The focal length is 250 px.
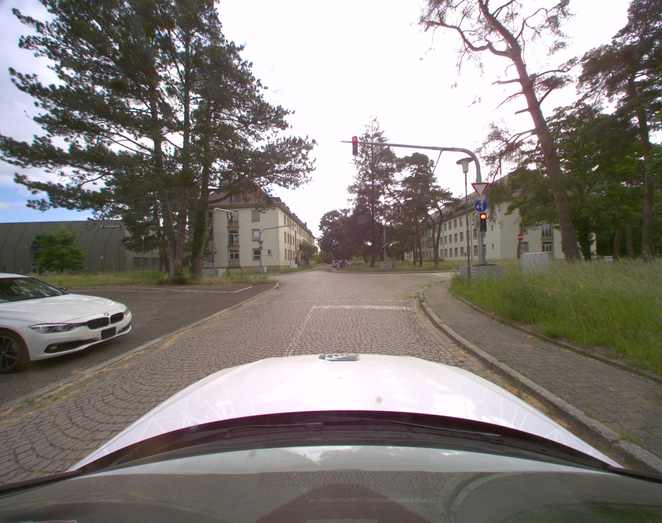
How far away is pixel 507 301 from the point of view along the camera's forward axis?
6.07m

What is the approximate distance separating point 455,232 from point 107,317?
67361 mm

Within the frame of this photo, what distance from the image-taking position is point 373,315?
6909 millimetres

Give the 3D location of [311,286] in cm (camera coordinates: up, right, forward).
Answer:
(-161, -148, 1510)

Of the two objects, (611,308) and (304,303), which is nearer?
(611,308)

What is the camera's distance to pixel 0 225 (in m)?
46.1

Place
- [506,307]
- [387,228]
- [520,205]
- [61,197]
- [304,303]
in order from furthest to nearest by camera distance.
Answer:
[387,228] → [520,205] → [61,197] → [304,303] → [506,307]

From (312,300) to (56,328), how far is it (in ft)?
22.5

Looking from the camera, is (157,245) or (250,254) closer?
(157,245)

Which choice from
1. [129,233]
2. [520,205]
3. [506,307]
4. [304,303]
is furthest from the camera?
[129,233]

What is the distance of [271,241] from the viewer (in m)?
45.0

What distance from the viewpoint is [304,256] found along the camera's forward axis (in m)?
64.2

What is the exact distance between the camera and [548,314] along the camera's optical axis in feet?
16.0

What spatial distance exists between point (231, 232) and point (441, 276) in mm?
39220

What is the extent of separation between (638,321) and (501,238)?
48.4 meters

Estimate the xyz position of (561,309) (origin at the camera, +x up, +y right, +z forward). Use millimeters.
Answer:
(-929, 4297, 4720)

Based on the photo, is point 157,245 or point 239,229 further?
point 239,229

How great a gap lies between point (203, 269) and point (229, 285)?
21.6ft

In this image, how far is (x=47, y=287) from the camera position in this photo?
510 cm

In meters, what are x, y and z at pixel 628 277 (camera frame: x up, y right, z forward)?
(-0.30, 4.93, 4.16)

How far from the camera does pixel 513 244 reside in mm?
44230

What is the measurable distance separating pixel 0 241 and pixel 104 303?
70.8m

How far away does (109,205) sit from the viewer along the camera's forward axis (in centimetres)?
1135
